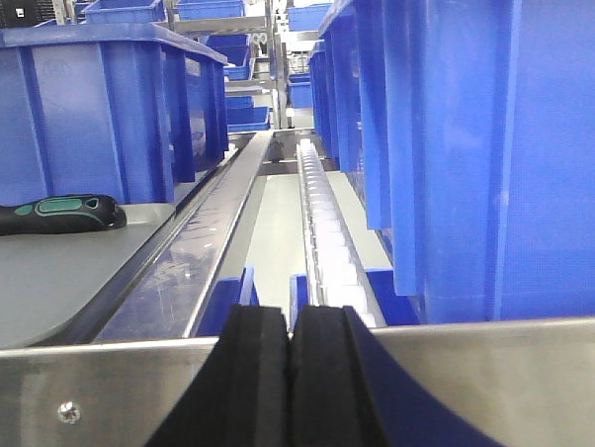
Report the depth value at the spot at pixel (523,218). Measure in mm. 202mm
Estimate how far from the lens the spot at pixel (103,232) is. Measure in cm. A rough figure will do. 40cm
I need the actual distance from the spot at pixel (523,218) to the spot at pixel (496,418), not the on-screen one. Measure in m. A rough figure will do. 0.08m
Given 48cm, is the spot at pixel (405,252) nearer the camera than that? yes
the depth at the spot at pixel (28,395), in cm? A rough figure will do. 16cm
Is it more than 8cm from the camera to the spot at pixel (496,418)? yes
